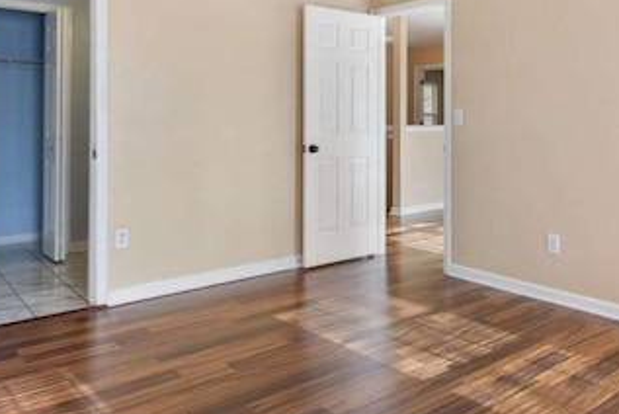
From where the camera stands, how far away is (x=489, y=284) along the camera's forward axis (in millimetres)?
4159

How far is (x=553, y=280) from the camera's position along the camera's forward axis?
12.4ft

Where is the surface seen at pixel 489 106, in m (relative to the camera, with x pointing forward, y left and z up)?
(4.01, -1.30, 0.73)

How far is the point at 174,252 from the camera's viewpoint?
13.4ft

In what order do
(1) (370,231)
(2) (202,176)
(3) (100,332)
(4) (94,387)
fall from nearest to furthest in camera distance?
(4) (94,387) < (3) (100,332) < (2) (202,176) < (1) (370,231)

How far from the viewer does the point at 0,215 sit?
5.64m

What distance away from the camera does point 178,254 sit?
4.11 m

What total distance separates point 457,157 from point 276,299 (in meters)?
1.68

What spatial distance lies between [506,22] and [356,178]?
1737 millimetres

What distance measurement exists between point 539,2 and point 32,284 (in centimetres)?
403

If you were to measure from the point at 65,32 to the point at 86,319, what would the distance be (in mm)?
2560

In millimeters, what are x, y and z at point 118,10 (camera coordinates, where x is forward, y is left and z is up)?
(3632, 1203, 1254)

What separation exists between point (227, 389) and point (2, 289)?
2340 millimetres

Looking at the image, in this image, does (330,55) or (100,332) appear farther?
(330,55)

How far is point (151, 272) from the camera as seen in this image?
4.00 m

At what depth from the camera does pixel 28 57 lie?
5531mm

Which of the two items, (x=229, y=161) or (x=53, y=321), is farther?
(x=229, y=161)

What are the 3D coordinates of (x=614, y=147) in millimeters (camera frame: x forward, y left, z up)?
(3337, -1834, 362)

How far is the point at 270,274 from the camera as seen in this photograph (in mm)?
4536

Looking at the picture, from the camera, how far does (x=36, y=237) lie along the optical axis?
585 cm

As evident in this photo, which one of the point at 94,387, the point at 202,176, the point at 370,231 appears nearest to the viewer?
the point at 94,387

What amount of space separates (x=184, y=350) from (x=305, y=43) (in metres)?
2.41

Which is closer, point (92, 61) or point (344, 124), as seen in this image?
point (92, 61)
